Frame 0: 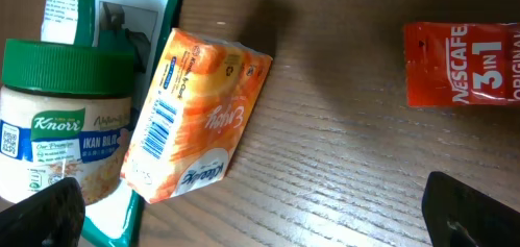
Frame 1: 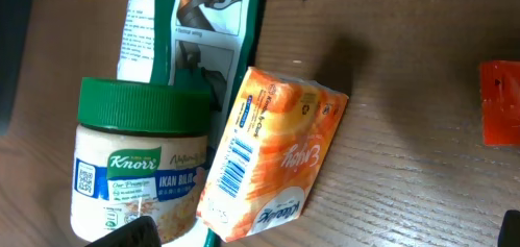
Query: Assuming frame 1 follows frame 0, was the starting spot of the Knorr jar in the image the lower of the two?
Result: no
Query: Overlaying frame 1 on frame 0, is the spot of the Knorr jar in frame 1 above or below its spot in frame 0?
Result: below
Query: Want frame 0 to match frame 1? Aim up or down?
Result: up
